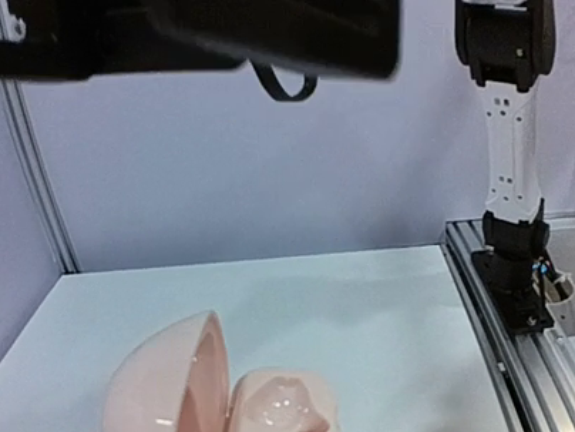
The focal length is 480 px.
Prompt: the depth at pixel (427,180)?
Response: Approximately 31.9 inches.

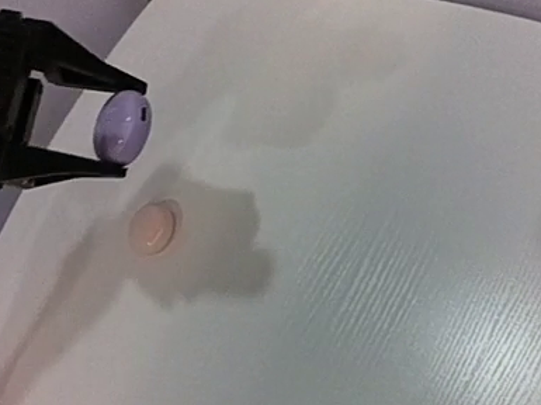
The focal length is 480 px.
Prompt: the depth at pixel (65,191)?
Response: Approximately 22.3 inches.

